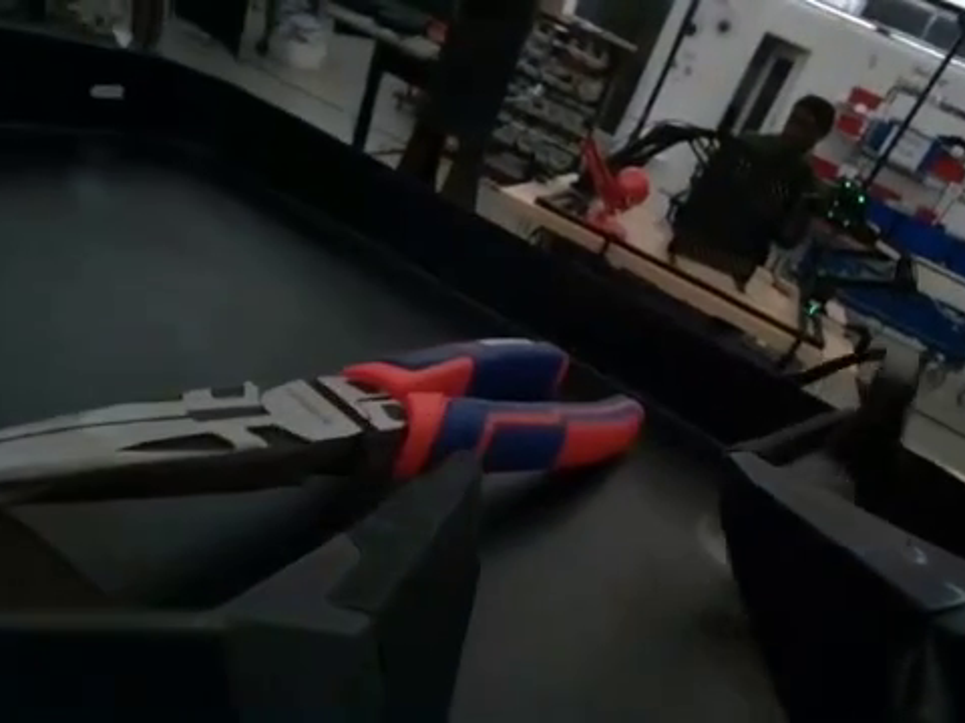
Does the pliers near (403,426) lie on the left-hand or right-hand side of the gripper?
left

The pliers near (403,426) — how far ahead of the fingertips along the approach axis? Use cm. No need to be exact.
roughly 4 cm

